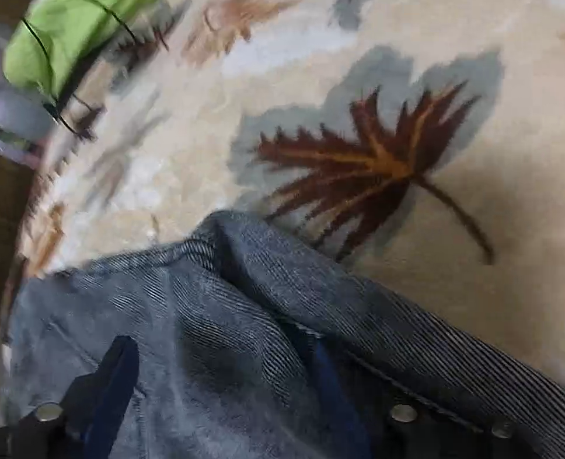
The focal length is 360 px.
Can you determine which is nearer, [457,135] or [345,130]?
[457,135]

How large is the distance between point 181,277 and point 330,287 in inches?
2.56

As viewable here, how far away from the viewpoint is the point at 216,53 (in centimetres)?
27.1

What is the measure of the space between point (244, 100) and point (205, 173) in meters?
0.06

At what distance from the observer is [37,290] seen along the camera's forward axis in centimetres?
21.8

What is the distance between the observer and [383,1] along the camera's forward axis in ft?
0.58

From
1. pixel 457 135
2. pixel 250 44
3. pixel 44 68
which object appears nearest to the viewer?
pixel 457 135

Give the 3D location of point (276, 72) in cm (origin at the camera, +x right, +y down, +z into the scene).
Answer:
(-0.1, -9.9, 21.2)

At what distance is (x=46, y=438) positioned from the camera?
5.6 cm

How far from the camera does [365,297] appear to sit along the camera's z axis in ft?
0.35

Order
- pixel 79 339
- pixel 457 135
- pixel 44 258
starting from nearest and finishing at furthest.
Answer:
1. pixel 457 135
2. pixel 79 339
3. pixel 44 258

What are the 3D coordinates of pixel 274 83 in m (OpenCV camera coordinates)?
(-0.002, -0.090, 0.210)

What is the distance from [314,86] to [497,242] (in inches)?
5.01

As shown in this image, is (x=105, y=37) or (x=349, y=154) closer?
(x=349, y=154)

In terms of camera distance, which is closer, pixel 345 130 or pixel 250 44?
pixel 345 130

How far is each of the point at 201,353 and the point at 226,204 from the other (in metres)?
0.09

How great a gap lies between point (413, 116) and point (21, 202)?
3.351 feet

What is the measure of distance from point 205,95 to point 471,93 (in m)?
0.19

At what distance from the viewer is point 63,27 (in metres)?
0.40

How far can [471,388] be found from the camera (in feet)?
0.25

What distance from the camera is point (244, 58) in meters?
0.24

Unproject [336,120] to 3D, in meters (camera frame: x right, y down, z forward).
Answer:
(0.027, -0.053, 0.168)

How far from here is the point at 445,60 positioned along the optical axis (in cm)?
13.9
